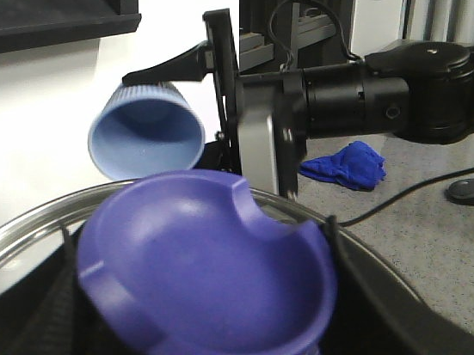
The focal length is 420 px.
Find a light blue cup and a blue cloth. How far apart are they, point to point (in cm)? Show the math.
Light blue cup: pixel (149, 136), depth ≈ 37.2 cm
Blue cloth: pixel (347, 164), depth ≈ 82.4 cm
Difference in the image plane ≈ 32.5 cm
Depth difference = 82.4 - 37.2 = 45.2 cm
Distance = sqrt(difference in the image plane^2 + depth difference^2) = sqrt(32.5^2 + 45.2^2) = 55.7 cm
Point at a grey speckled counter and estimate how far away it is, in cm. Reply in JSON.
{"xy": [415, 226], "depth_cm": 67.1}
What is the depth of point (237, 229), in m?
0.119
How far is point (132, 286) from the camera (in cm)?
10.3
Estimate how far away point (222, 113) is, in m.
0.332
